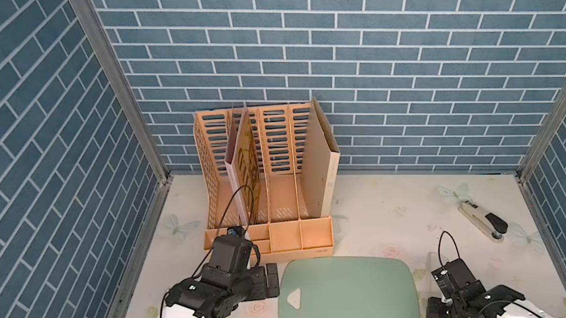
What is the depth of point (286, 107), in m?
1.029
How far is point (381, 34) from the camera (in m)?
0.920
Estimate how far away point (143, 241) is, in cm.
111.6
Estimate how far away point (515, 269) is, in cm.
103.1
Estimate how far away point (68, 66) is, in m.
0.823
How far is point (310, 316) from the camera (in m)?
0.920
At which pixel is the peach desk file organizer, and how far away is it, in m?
(271, 175), 1.206 m
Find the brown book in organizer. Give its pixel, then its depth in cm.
(241, 153), 89.8 cm
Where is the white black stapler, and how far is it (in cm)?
(494, 227), 105.3 cm
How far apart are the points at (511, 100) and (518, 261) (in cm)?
44.8
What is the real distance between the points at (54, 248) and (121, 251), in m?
0.271
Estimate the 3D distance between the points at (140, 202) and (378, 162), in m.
0.751
